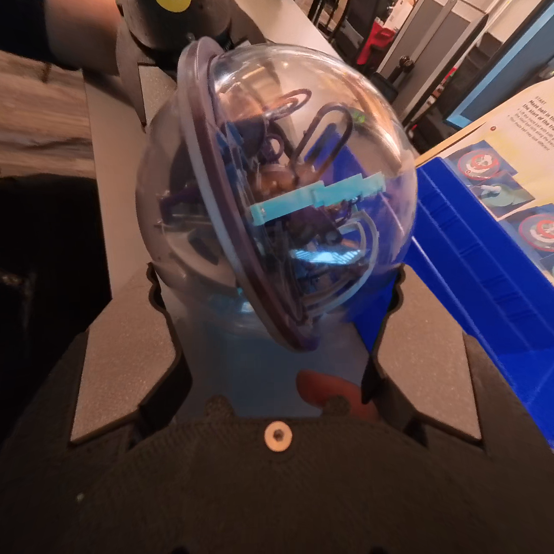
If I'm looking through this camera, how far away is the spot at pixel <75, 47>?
about 238 mm
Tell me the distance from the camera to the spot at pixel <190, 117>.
about 78 mm
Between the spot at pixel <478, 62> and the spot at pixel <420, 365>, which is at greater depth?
the spot at pixel <478, 62>
